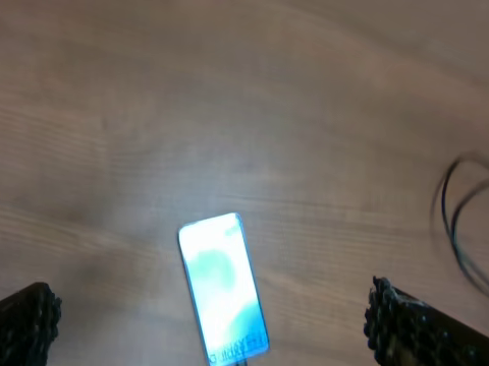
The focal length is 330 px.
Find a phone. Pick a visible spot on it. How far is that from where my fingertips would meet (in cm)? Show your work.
Where the fingertips would meet: pixel (212, 300), depth ≈ 9.5 cm
Phone: pixel (211, 238), depth ≈ 38.2 cm
Ahead = object depth − fingertip depth = 38.2 − 9.5 = 28.7 cm
Right of the fingertips ≈ -0.4 cm
Down from the fingertips ≈ 2.9 cm
Straight-line distance = √(ahead² + right² + down²) = √(28.7² + (-0.4)² + 2.9²) = 28.8 cm
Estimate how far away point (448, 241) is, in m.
0.478
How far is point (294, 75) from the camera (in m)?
0.453
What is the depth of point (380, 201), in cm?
45.8
